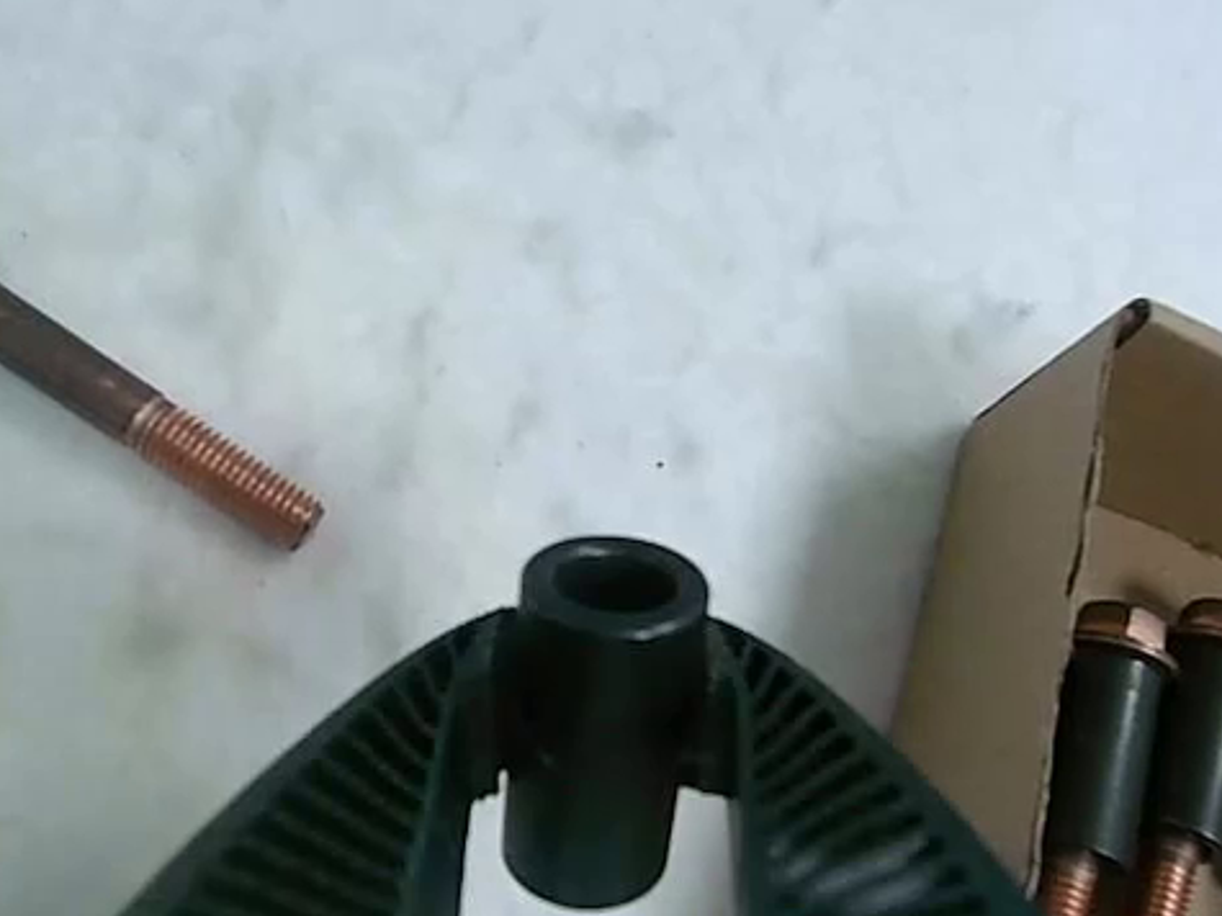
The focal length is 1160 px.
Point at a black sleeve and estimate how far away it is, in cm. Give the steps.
Location: (598, 775)
Edge pixels: (594, 910), (608, 539)
Apparent span = sqrt((608 - 594)**2 + (910 - 539)**2) = 371 px
Real span ~ 4.3 cm
Distance = focal length * real span / apparent span = 1160 * 4.3 / 371 = 13.4 cm
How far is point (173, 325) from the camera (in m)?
0.196
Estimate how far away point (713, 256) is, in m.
0.233
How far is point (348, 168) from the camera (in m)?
0.216
